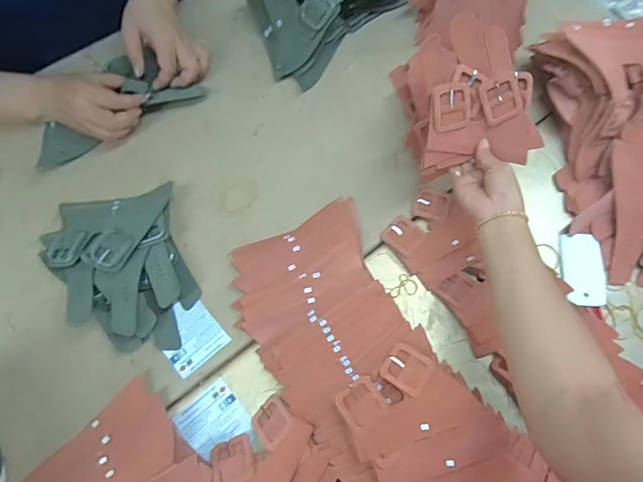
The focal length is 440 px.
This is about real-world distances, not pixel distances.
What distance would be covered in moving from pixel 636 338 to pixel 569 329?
27.3cm

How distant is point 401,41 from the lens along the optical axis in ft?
2.304

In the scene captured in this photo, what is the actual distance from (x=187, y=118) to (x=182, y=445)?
1.444 feet

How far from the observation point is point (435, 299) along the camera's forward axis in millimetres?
574

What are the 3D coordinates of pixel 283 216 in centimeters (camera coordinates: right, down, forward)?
(-5.0, -3.5, 62.6)

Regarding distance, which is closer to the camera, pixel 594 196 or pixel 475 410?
pixel 475 410

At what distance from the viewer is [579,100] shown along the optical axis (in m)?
0.583

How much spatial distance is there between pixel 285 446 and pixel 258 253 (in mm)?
238

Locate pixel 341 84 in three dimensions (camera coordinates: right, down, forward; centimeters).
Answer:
(3.5, -24.6, 68.3)

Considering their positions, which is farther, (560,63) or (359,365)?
(560,63)

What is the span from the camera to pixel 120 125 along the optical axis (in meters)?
0.633

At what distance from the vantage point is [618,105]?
54.8 cm

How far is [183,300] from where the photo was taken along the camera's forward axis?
1.932ft

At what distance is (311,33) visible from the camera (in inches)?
25.43

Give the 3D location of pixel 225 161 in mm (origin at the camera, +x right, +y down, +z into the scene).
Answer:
(-135, -115, 654)

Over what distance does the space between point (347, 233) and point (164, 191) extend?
0.257m

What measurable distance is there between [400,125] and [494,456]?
467mm

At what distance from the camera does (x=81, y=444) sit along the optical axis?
1.753ft

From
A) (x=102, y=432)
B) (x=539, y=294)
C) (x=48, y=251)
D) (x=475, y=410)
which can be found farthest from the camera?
(x=48, y=251)

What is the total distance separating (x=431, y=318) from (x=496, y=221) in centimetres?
16.7

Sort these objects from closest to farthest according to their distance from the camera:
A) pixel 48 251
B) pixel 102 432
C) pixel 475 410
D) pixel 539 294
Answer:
1. pixel 539 294
2. pixel 475 410
3. pixel 102 432
4. pixel 48 251

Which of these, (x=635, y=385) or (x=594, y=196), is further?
(x=594, y=196)

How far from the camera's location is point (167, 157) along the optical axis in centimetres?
65.2
